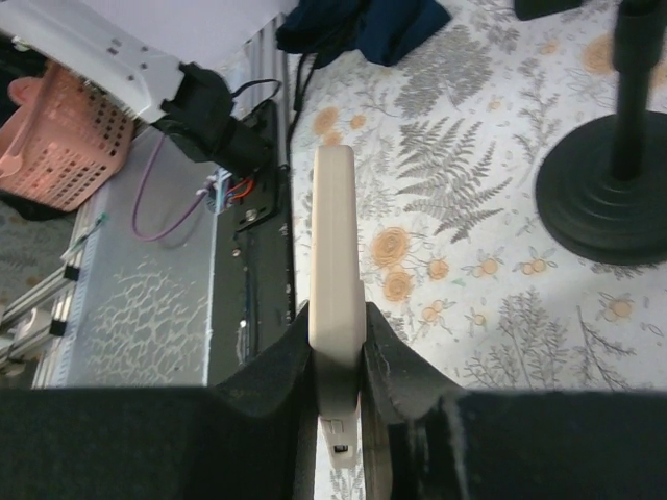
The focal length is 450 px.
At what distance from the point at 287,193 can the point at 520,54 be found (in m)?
0.286

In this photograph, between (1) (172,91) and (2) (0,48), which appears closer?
(1) (172,91)

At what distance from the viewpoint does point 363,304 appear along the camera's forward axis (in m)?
0.108

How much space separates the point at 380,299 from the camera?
1.313 ft

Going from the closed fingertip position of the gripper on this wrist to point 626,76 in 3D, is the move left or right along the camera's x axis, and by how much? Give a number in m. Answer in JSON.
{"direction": "right", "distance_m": 0.139}

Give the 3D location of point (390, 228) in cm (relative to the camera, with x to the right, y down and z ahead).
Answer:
(5.4, -2.0, 42.5)

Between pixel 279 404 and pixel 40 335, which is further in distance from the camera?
pixel 40 335

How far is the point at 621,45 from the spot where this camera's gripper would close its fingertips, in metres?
0.174

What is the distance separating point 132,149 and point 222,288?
20.48 inches

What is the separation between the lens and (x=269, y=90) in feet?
2.176

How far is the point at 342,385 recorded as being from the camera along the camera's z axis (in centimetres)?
10.9

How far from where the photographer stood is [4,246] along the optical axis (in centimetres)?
200.5

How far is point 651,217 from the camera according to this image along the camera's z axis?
10.86 inches

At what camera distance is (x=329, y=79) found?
0.581 meters

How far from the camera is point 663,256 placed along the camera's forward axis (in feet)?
0.896

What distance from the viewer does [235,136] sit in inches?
21.38

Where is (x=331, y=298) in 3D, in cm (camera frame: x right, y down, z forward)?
(0.0, 1.1, 10.5)

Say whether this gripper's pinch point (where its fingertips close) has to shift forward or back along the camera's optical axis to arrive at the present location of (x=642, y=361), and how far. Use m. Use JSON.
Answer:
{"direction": "forward", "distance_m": 0.115}

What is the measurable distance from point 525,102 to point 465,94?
0.065 meters

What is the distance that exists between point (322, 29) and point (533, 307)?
441mm

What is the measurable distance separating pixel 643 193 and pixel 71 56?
1.614ft

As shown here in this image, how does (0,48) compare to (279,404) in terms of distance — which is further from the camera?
(0,48)

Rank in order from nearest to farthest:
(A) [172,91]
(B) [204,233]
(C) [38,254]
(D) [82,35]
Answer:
(D) [82,35]
(A) [172,91]
(B) [204,233]
(C) [38,254]

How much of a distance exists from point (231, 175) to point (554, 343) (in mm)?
451

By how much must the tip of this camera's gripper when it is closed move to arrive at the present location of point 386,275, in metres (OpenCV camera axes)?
(0.045, 0.003, 0.257)

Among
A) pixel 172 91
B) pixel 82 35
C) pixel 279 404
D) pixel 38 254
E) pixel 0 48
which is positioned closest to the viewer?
pixel 279 404

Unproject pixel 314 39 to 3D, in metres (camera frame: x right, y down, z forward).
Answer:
(-0.025, -0.274, 0.586)
